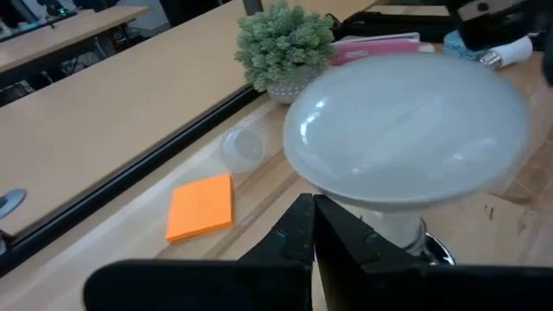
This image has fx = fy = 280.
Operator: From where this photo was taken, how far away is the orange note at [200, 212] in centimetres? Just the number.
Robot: 31.8
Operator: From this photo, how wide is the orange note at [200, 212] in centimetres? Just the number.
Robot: 7.6
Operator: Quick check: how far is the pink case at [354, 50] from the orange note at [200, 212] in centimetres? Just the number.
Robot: 36.1
